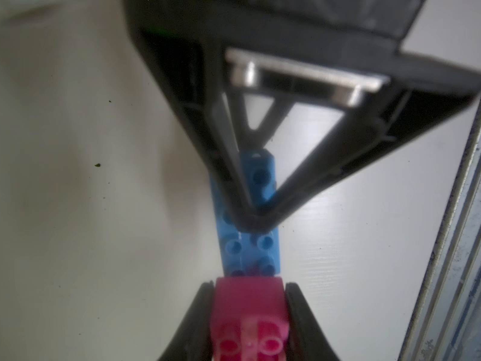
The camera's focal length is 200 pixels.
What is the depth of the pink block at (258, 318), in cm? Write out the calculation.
True size ≈ 2.8 cm
Opposite edges: (210, 318), (288, 318)
Size in the image = 288 - 210 = 78 px
Distance = focal length × true size / size in the image = 200 × 2.8 / 78 = 7.2 cm
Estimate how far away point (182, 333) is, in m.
0.064
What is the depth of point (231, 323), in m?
0.073
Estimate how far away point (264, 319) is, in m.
0.073
